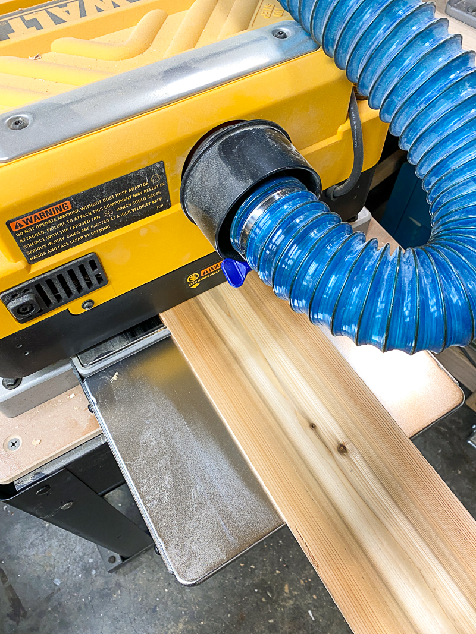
Query: Taking depth into account, what's the distance between the warning label at (91,213) and the black dust port adapter at (236,174), in inches? A rough figure will do.
Result: 5 inches
Query: How far off is the warning label at (91,213) from whoever took this picture, in inches? A rough figure will do.
Result: 18 inches
Query: Please report the distance between the lens and the spot at pixel (374,472). In inches, please. A rough figure will do.
Result: 20 inches
Query: Where along the depth axis is the spot at pixel (323,6), counting from the camera, in inches? A rough figure will do.
Result: 18 inches
Query: Tell me the distance from the viewpoint to the black dust port adapter at (236,174). In inches, please. A rough figure will do.
Result: 18 inches
Query: What's the depth to the spot at pixel (107,28), in inches? A rough figure will do.
Result: 20 inches
Query: How far does the camera sit from the spot at pixel (165,318), in inches? A rough figure will do.
Result: 24 inches
